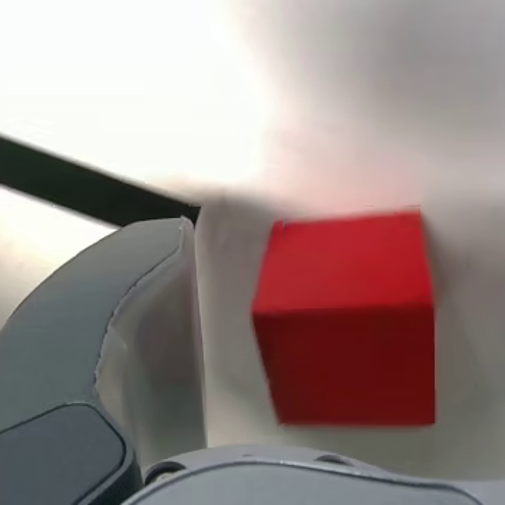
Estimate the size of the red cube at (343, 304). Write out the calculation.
Physical span ≈ 5.4 cm
Edges: (343, 218), (343, 425)
Apparent span = 425 - 218 = 207 px
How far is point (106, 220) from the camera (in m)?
0.173
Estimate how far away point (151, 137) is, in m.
0.153
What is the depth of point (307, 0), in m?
0.124
